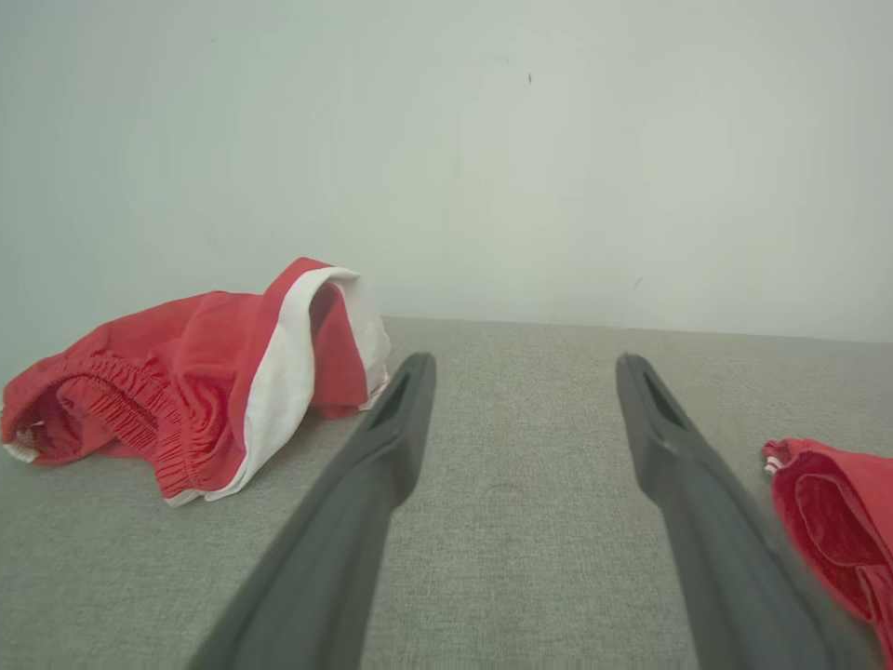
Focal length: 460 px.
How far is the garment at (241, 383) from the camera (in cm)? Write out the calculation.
Actual size ≈ 22.4 cm
Edge pixels: (17, 458), (386, 336)
Size in the image = √((386 − 17)² + (458 − 336)²) = 389 px
Distance = focal length × actual size ÷ size in the image = 460 × 22.4 ÷ 389 = 26.5 cm
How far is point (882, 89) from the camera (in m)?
0.567
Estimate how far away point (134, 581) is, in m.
0.204
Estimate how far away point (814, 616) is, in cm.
5.3
